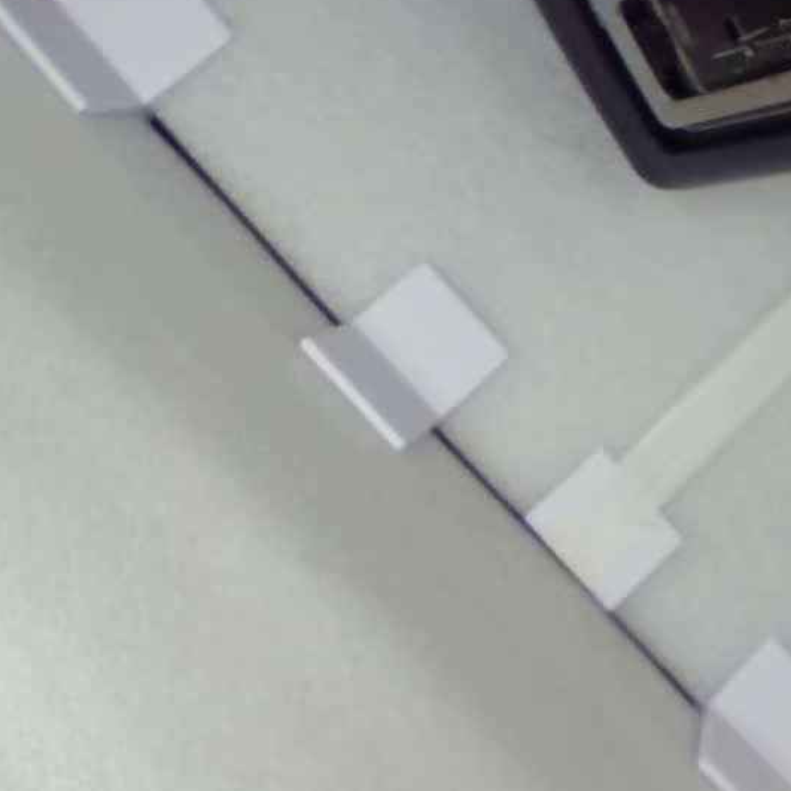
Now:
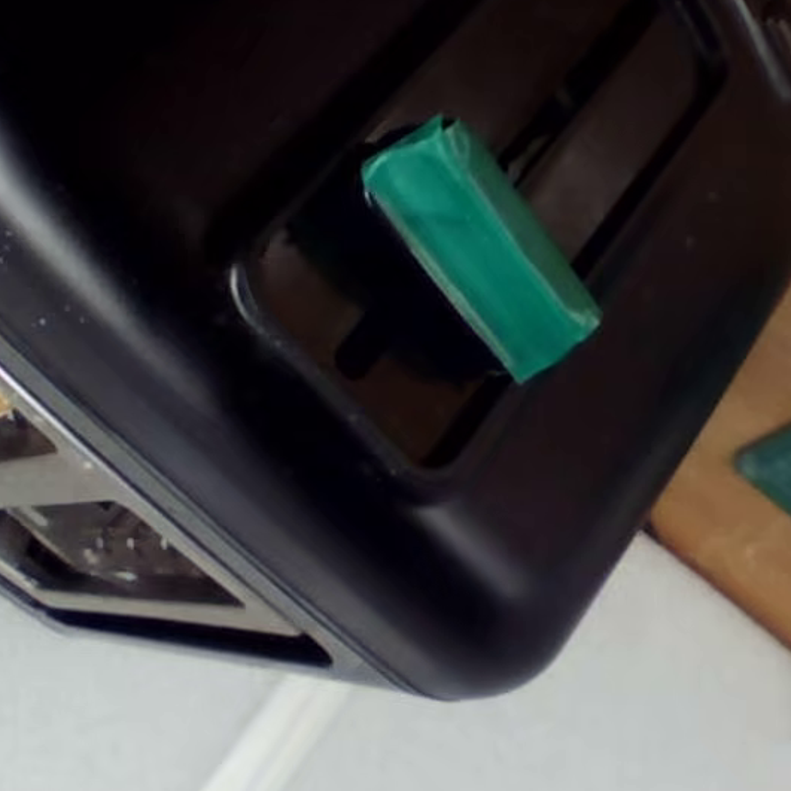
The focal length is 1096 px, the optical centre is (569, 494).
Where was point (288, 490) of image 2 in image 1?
out of view
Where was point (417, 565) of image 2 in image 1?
out of view
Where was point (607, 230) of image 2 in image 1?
out of view
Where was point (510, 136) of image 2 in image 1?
out of view
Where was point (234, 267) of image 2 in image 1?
out of view
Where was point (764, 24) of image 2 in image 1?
out of view
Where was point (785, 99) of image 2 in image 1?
out of view
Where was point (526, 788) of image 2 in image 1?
out of view
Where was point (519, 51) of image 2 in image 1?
out of view
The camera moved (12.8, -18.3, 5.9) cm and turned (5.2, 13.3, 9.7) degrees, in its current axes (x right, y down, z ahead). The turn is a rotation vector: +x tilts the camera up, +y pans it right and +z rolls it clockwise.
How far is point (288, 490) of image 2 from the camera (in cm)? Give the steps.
In image 1: out of view, so can't triangulate
Estimated depth ~ 25.9 cm
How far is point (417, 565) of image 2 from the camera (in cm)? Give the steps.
In image 1: out of view, so can't triangulate
Estimated depth ~ 28.0 cm
